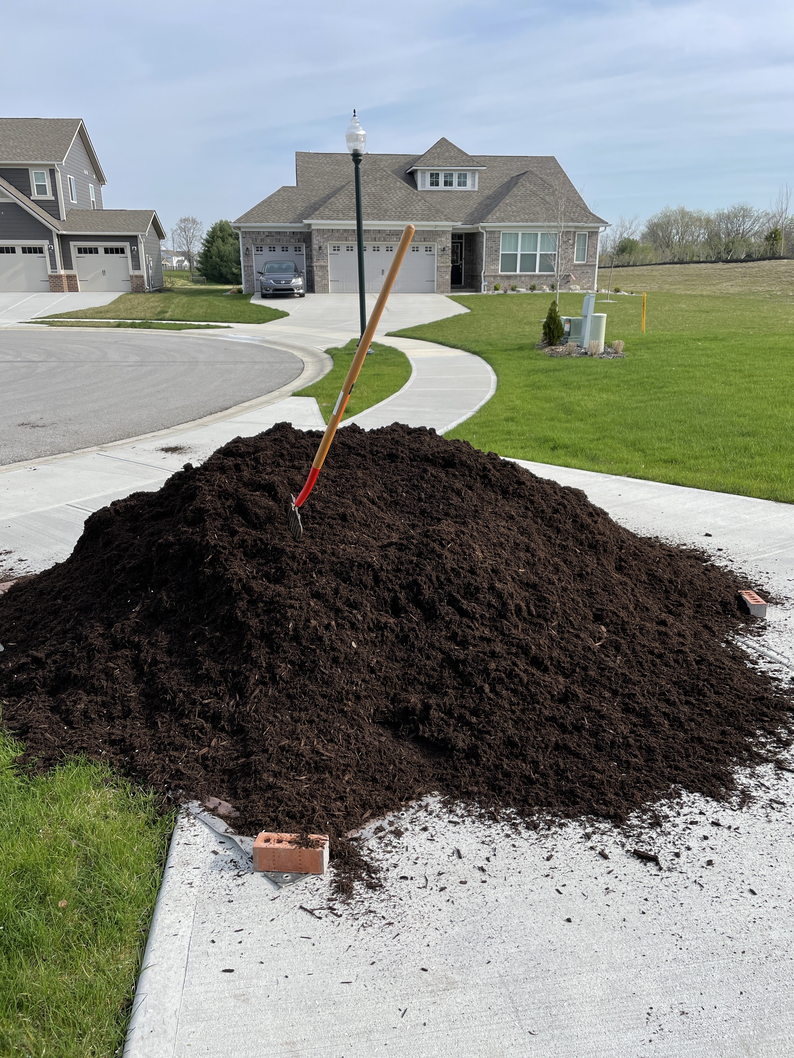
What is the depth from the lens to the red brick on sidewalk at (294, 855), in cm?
246.3
